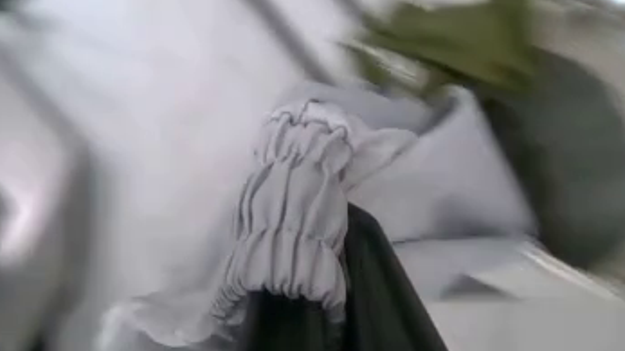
The spot at 263,67 has a depth from the camera of 980 mm.
The scene depth at the spot at 137,36 is 902 mm.
From where the picture was taken, the spot at 570,4 is about 650 mm away.
